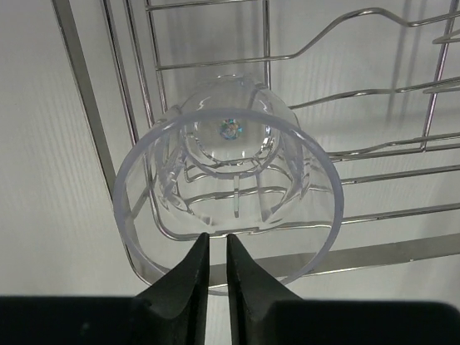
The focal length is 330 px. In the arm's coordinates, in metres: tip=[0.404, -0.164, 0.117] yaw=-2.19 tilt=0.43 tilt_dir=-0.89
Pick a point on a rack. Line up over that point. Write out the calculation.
Rack: at (436, 247)
Spot straight below the gripper: (201, 165)
Gap right in the picture ≈ 0.221 m
Gap up in the picture ≈ -0.096 m
Picture right, in the arm's axes = (cos(yaw), sin(yaw)) = (cos(-2.19), sin(-2.19)) = (-0.580, -0.814)
Picture up, in the arm's axes = (-sin(yaw), cos(yaw)) = (0.814, -0.580)
Move = gap right × picture right + gap up × picture up = 0.221 × (-0.580, -0.814) + (-0.096) × (0.814, -0.580) = (-0.206, -0.124) m
Target = tip + move = (0.404, -0.164) + (-0.206, -0.124) = (0.198, -0.288) m
Distance to move = √((-0.206)² + (-0.124)²) = 0.240 m
Lined up to begin with (within 0.02 m)? 0.240 ≥ 0.02, so no
